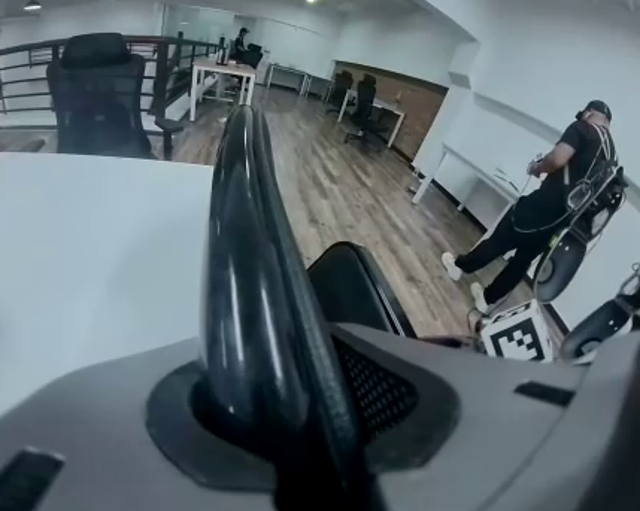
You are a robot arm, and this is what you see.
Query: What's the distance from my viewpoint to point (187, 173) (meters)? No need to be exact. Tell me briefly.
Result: 0.4 m or so.
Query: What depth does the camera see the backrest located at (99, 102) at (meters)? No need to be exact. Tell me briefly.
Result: It's roughly 0.6 m from the lens.
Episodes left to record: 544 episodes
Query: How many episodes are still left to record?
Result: There are 544 episodes left to record.
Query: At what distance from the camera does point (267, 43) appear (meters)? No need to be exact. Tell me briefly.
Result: That's 4.6 m.
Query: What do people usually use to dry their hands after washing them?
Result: A towel
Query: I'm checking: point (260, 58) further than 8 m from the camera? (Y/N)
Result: N.
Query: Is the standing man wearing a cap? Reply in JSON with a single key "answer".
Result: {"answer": "yes"}
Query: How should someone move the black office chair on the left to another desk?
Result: Hold it by the backrest and roll it slowly, keeping it clear of the railing and the table.
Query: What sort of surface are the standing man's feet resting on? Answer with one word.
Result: Floor
